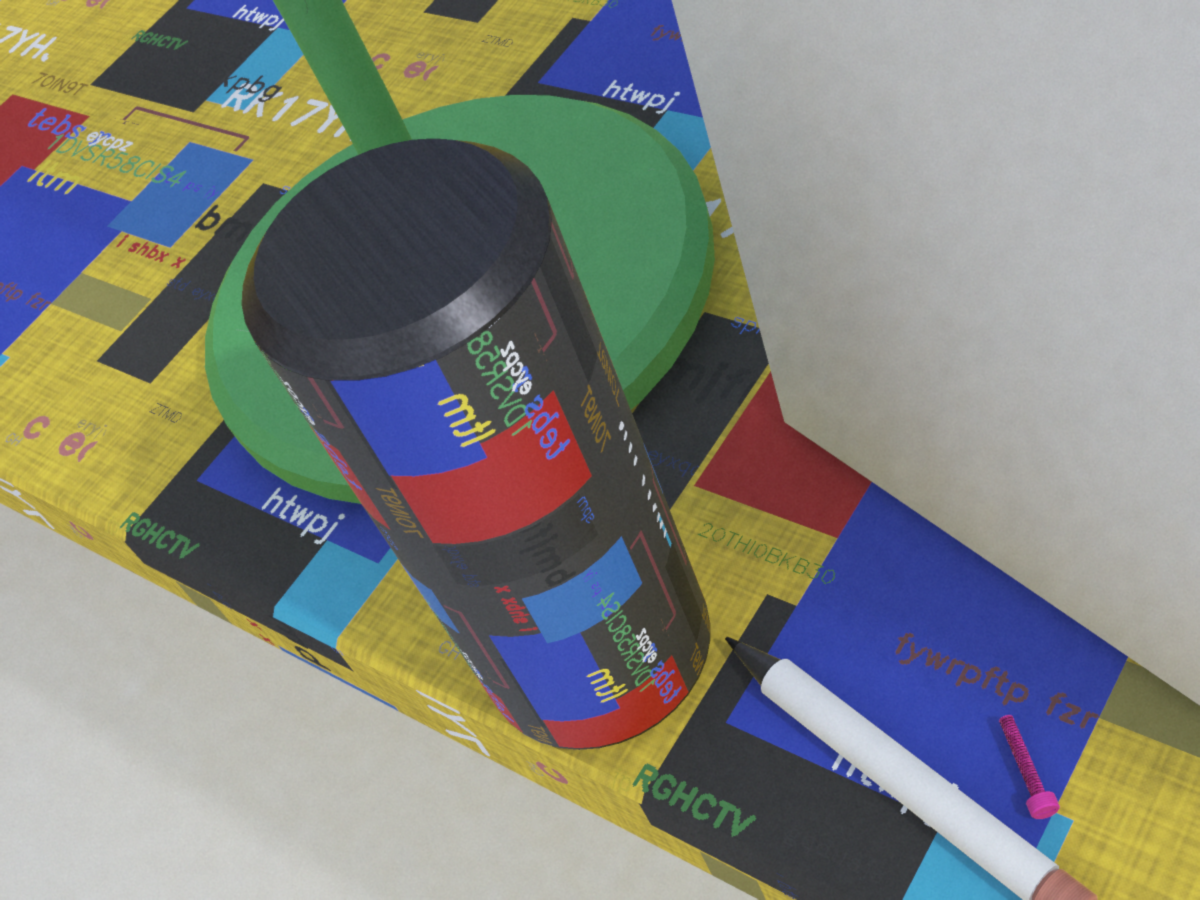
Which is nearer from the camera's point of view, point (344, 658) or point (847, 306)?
point (847, 306)

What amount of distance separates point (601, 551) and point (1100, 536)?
0.306ft

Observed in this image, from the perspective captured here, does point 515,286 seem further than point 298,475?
No

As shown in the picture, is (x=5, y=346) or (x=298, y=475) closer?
(x=298, y=475)

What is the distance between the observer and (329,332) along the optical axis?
0.738 ft

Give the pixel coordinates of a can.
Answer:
(484,431)

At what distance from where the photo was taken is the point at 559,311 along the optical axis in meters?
0.237

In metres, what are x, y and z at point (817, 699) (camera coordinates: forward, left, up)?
(0.305, -0.045, -0.052)

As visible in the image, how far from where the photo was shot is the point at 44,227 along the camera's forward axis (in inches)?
19.66

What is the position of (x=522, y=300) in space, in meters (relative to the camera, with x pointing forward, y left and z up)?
(0.227, 0.012, 0.023)

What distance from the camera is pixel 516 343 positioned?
230mm

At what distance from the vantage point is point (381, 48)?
512 mm

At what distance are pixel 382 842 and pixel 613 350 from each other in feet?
2.957

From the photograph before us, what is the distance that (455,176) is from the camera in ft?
0.788

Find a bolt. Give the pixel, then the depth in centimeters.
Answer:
[1038, 798], 28.4 centimeters

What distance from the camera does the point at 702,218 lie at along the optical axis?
0.396 meters

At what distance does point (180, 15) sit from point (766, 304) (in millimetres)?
337

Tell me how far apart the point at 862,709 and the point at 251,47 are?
1.152 feet

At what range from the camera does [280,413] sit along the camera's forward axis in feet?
1.269
